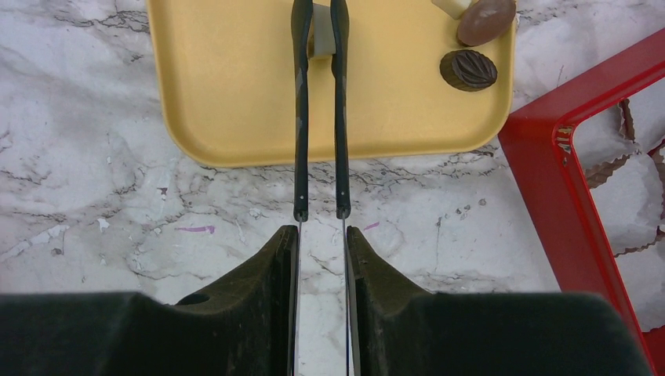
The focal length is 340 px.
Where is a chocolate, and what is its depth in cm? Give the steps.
Location: (467, 68)
Opposite edges: (440, 70), (496, 70)
Span in pixels = 496 - 440 = 56 px
Real span ≈ 3.5 cm
Distance from the camera = focal length × real span / span in pixels = 340 × 3.5 / 56 = 21.2 cm
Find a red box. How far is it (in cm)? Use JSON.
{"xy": [536, 133], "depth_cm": 20.1}
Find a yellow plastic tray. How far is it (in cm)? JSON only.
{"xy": [223, 43], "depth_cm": 20.9}
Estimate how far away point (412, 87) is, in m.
0.23
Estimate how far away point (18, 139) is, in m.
0.21
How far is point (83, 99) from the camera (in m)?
0.21
